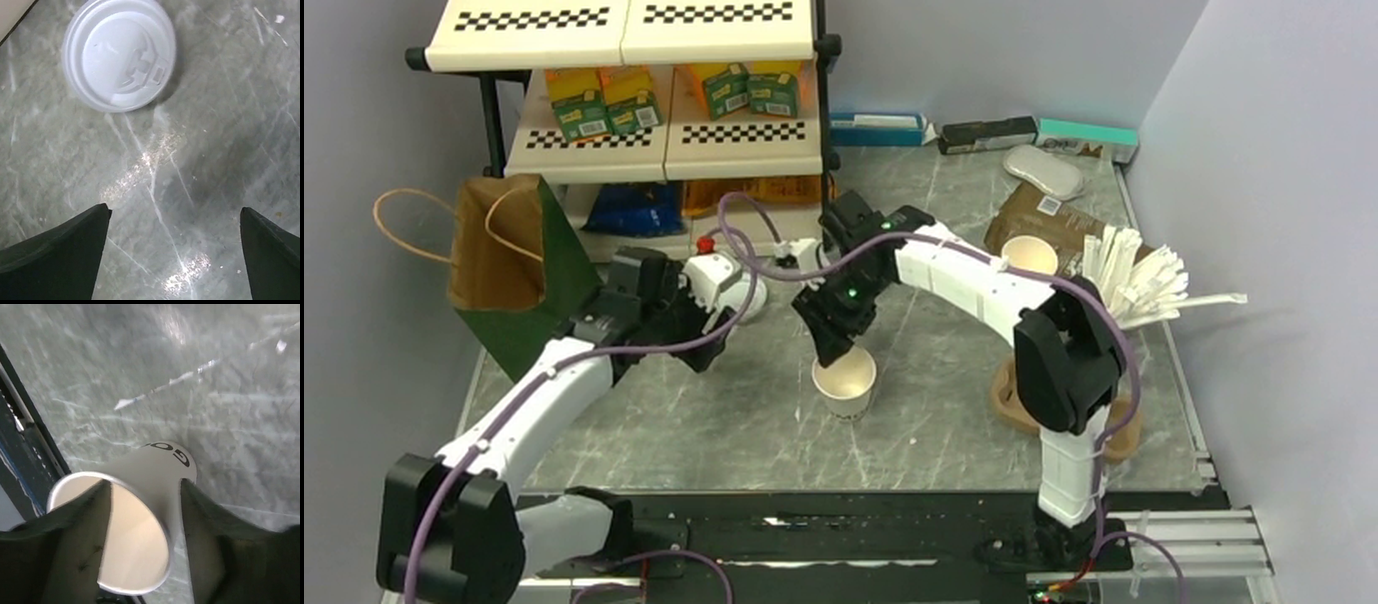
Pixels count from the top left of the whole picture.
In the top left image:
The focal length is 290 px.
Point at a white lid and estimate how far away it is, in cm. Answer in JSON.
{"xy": [119, 51], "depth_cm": 23.5}
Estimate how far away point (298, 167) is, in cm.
23.6
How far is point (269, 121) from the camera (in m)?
0.234
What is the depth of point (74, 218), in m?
0.123
